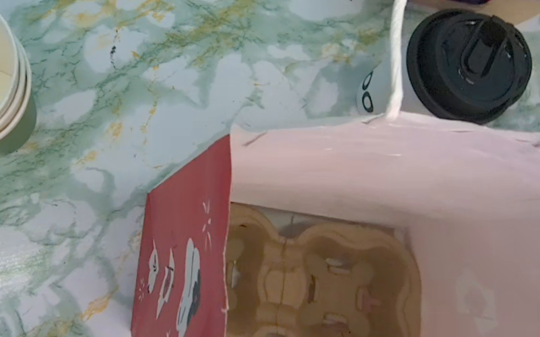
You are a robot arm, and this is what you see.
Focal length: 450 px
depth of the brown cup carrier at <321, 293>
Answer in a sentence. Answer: It's 40.5 cm away.
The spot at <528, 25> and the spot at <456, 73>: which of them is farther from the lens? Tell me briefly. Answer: Farther: the spot at <528, 25>
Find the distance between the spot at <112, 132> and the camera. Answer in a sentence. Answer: The spot at <112, 132> sits about 39.3 cm away.
